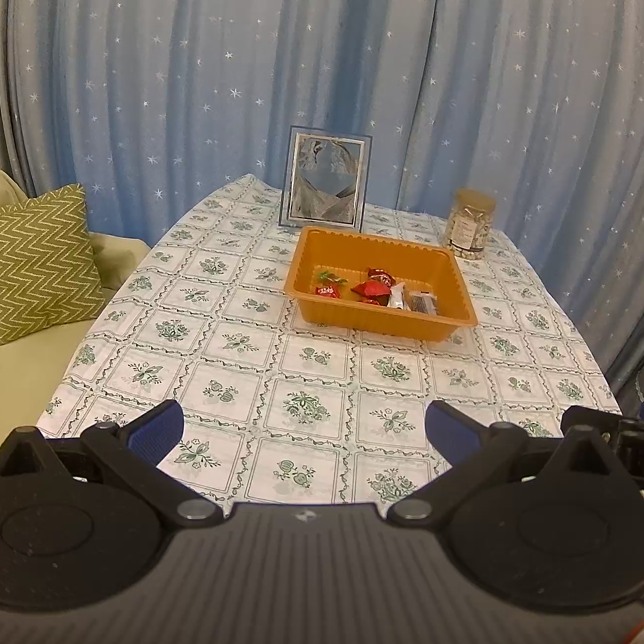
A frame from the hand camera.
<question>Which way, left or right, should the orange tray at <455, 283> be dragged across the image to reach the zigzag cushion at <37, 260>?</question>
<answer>left</answer>
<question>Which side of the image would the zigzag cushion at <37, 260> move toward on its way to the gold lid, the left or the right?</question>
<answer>right</answer>
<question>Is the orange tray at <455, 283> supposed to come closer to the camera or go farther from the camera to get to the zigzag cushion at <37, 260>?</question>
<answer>farther</answer>
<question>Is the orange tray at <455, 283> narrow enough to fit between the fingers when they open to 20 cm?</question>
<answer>no</answer>
